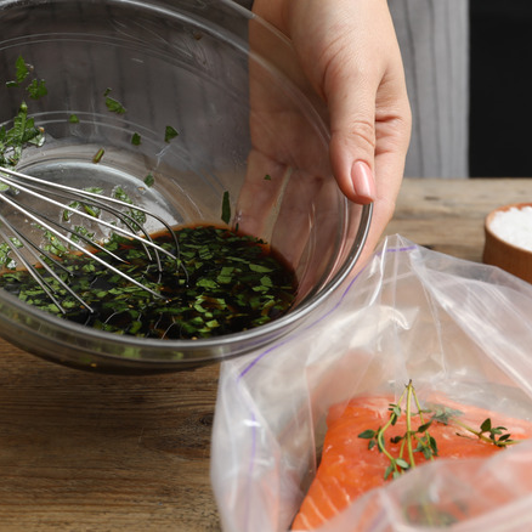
Input: Guess how far the green herb bunch at (422,433) is from the lens. I need it in mm. Format: JSON
Output: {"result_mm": 452}
